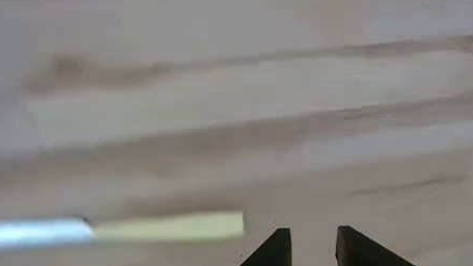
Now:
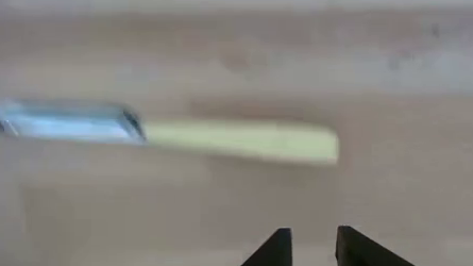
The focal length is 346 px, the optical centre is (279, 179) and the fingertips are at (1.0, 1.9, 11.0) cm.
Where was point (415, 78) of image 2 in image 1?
[291, 164]
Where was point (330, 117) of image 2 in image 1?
[236, 201]
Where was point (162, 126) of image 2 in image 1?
[108, 226]
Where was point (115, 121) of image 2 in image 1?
[71, 228]
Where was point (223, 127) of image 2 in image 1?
[156, 220]
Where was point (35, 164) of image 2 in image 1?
out of view
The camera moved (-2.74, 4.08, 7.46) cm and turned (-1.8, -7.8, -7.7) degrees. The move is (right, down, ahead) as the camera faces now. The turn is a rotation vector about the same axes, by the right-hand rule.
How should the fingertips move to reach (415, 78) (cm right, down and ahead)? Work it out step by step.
Match in image 1: (291, 164)
Lens distortion: small
Corrected for the turn = (291, 164) rotated by (1.8, 7.8, 7.7) degrees = (341, 158)
Parallax in y = 158 - 78 = 80 px
Pixels from centre = 158 - 179 = -21 px
Depth = (focal length * move down - pixels from centre * move ahead) / parallax = (346 * 4.08 - (-21) * 7.46) / 80 = (1411.68 - (-156.66)) / 80 = 1568.34 / 80 = 19.6 cm
Right of the camera = (x - centre x) * depth / focal length = (415 - 279) * 19.6 / 346 = 7.7 cm
Down from the camera = (y - centre y) * depth / focal length = (78 - 179) * 19.6 / 346 = -5.7 cm
Offset = (right, down, depth) - fingertips = (7.7, -5.7, 19.6) - (1.0, 1.9, 11.0) = (6.7, -7.6, 8.6) cm
Between the fingers? no
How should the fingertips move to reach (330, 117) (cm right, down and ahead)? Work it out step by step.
Match in image 1: (236, 201)
Lens distortion: small
Corrected for the turn = (236, 201) rotated by (1.8, 7.8, 7.7) degrees = (281, 187)
Parallax in y = 187 - 117 = 70 px
Pixels from centre = 187 - 179 = 8 px
Depth = (focal length * move down - pixels from centre * move ahead) / parallax = (346 * 4.08 - 8 * 7.46) / 70 = (1411.68 - 59.68) / 70 = 1352 / 70 = 19.3 cm
Right of the camera = (x - centre x) * depth / focal length = (330 - 279) * 19.3 / 346 = 2.8 cm
Down from the camera = (y - centre y) * depth / focal length = (117 - 179) * 19.3 / 346 = -3.5 cm
Offset = (right, down, depth) - fingertips = (2.8, -3.5, 19.3) - (1.0, 1.9, 11.0) = (1.8, -5.4, 8.3) cm
Between the fingers? no
